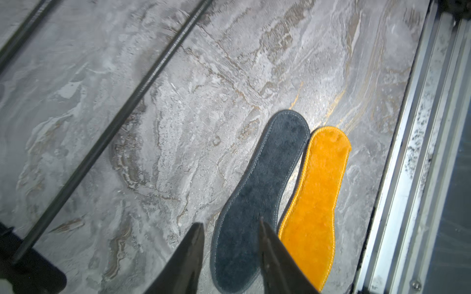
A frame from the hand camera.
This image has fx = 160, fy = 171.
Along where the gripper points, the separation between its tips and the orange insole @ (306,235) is 8.8 centimeters.
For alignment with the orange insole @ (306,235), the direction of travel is right.
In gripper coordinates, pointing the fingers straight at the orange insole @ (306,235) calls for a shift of 10.6 centimeters to the right and 13.1 centimeters down.
